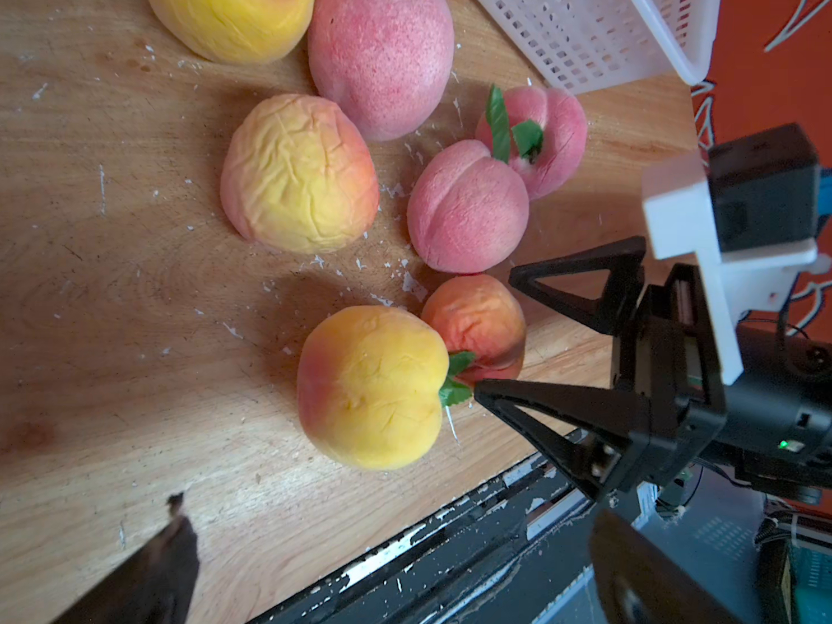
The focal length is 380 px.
### Answer farther or closer: relative to the camera, which way must the basket at (594, 42) move to reach the yellow peach at (373, 355)?
closer

### Answer up or down. In the frame, which way is the leaf at (496, 105) from the yellow-orange peach at (474, 313)?
up

### Does the yellow peach at (373, 355) have a width above 30 mm? True or false?
true

### To move the yellow-orange peach at (474, 313) onto the spot where the basket at (594, 42) is, which way and how far in camera left/right, up/down and forward/back? Measure in millimeters.
112 to the right; 197 up; 80 forward

